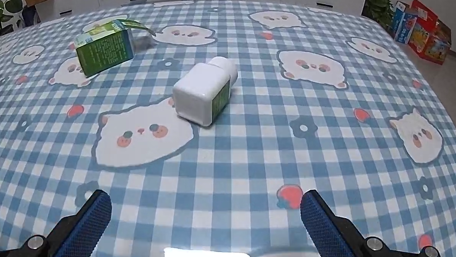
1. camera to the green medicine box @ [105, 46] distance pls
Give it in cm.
28.4 cm
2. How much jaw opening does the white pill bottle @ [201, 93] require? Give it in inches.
1.9 in
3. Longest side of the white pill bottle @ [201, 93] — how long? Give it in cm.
7.7 cm
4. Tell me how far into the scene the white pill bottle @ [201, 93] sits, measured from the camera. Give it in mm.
205 mm
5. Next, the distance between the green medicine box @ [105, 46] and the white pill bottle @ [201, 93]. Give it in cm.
17.3 cm
